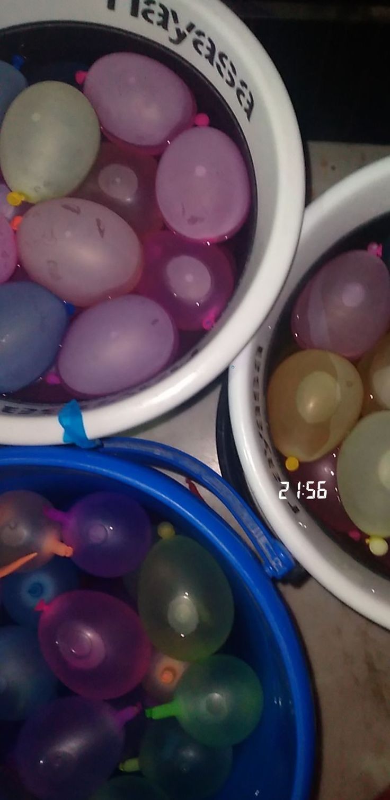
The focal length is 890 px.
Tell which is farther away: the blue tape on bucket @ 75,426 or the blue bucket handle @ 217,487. the blue bucket handle
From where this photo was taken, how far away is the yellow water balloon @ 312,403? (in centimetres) 52.2 cm
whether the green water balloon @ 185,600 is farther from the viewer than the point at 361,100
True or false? false
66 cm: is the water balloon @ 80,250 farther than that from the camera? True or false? false
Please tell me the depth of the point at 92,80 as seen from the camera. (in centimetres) 51.6 cm
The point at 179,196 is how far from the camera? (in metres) 0.503 m
